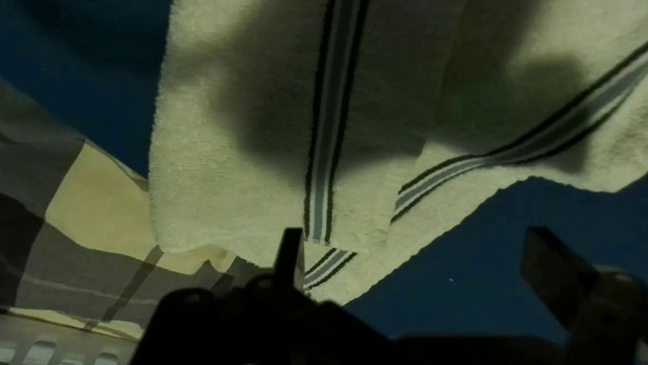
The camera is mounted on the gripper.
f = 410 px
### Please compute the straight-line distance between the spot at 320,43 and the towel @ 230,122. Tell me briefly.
Estimated: 5.8 cm.

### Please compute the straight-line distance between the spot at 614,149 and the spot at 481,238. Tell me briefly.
Estimated: 10.9 cm.

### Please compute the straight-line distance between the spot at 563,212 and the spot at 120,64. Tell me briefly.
Estimated: 27.0 cm.

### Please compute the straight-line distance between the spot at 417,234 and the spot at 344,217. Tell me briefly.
Estimated: 5.8 cm.

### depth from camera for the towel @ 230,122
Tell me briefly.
I'd estimate 19.4 cm.

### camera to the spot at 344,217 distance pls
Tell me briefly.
It's roughly 23.4 cm from the lens.

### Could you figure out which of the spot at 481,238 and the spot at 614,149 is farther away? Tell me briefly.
The spot at 481,238 is deeper.

